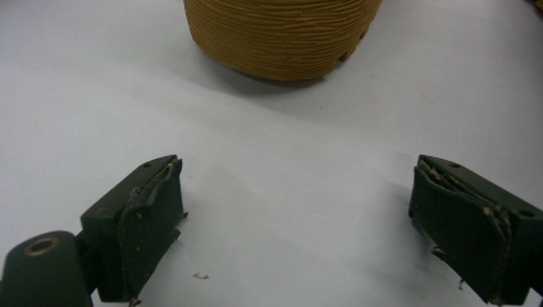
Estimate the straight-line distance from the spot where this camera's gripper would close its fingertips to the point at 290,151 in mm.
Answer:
7

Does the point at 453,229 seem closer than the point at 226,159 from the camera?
Yes

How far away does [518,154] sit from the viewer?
4.46 inches

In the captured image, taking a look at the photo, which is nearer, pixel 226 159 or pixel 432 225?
pixel 432 225

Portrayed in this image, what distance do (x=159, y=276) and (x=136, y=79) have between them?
9.1 cm

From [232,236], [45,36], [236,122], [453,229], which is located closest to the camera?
[453,229]

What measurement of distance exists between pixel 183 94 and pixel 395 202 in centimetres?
10.1

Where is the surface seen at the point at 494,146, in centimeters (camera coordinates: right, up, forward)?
(9.3, 0.3, 11.5)

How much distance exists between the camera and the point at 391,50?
0.466 ft

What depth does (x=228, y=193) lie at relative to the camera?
10.5cm

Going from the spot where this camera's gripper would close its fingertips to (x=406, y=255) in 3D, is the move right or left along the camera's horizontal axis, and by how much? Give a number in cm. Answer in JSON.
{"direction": "right", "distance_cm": 3.8}

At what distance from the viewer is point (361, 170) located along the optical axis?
0.11 m

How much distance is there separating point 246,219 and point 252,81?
2.60 inches

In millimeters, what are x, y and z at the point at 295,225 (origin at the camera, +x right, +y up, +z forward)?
(9, -26, 100)

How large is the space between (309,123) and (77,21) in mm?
143

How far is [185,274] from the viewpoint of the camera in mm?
92

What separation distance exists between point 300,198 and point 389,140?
0.153 feet

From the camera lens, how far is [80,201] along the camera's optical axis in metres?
0.10

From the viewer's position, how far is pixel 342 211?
10.2cm

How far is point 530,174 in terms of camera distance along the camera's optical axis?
0.11m

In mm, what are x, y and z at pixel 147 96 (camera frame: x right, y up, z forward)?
(-57, 26, 128)

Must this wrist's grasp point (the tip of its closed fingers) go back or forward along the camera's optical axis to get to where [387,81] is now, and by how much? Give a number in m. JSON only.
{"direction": "forward", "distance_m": 0.020}

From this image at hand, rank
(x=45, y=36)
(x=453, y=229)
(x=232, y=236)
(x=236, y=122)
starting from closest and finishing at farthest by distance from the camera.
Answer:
(x=453, y=229) → (x=232, y=236) → (x=236, y=122) → (x=45, y=36)

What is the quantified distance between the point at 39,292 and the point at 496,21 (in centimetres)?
21.8

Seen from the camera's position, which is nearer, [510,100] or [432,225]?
[432,225]

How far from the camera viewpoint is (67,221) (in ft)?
0.33

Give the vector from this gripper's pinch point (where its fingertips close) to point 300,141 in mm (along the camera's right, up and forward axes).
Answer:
(3, 11, 4)
